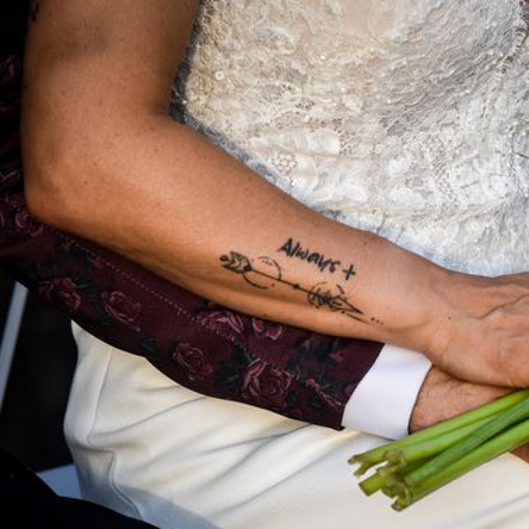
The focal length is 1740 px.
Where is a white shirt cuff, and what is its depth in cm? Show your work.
Position in the image: (386, 393)
Endpoints: (364, 431), (413, 351)
Size in pixels = √((413 − 364)² + (431 − 351)²) = 94 px
Physical size ≈ 5.5 cm
Distance = focal length × physical size / size in pixels = 1740 × 5.5 / 94 = 101.8 cm
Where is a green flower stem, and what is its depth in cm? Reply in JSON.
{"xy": [490, 451], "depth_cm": 97.1}
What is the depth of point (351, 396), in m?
1.034
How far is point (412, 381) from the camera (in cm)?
102.8
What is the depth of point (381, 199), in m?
1.132
